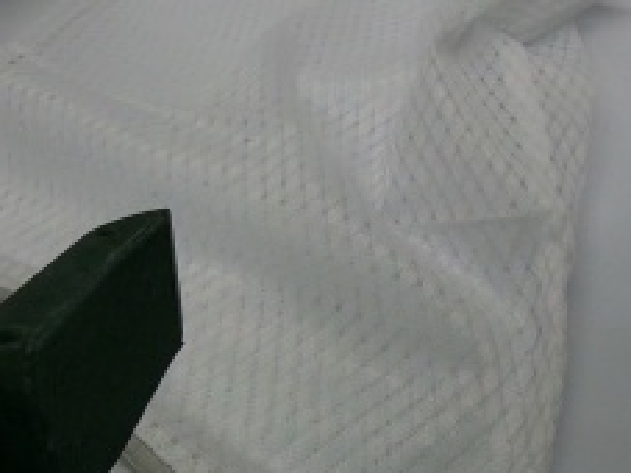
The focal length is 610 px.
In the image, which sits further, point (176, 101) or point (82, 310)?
point (176, 101)

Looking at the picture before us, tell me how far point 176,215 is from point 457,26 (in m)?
0.128

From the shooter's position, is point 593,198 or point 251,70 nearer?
point 593,198

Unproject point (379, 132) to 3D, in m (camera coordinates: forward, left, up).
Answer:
(0.221, -0.024, 0.039)

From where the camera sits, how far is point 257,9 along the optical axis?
294 mm

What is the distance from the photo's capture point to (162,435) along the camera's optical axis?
165 mm

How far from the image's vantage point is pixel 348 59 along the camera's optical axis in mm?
253

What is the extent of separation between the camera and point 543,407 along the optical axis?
0.154 m

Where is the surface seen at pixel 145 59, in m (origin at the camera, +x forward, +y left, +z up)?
(0.272, 0.074, 0.078)

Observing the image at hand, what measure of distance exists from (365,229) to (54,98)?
13.8 cm

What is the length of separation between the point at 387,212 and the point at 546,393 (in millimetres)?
75

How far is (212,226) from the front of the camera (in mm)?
204

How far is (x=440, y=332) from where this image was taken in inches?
6.72

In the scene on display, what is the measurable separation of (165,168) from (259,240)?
47 mm

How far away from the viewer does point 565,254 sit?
0.180m

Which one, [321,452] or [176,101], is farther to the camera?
[176,101]

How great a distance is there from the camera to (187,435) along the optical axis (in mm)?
164
